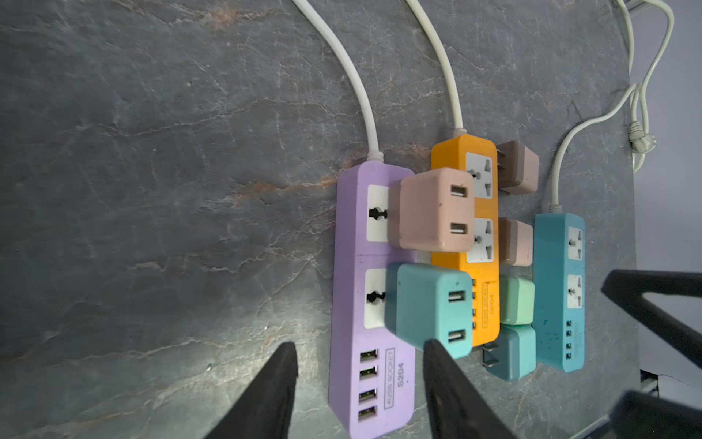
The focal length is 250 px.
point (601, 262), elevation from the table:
0 cm
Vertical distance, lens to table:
16 cm
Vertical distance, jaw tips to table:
8 cm
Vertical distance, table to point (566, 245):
3 cm
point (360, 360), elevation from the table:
3 cm
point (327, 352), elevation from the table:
0 cm
